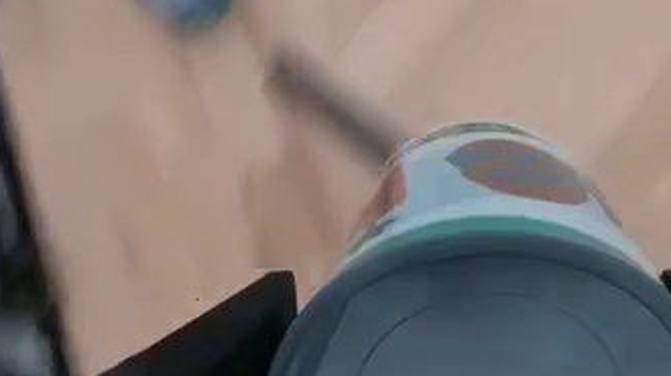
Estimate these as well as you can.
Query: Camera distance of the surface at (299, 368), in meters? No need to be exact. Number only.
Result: 0.09
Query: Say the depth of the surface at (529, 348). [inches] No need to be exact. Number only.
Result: 4
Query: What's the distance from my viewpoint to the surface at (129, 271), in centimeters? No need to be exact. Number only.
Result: 48
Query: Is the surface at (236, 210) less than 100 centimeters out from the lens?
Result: yes
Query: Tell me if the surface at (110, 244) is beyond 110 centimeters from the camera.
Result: no
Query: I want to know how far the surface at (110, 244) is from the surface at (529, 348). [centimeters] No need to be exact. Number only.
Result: 43
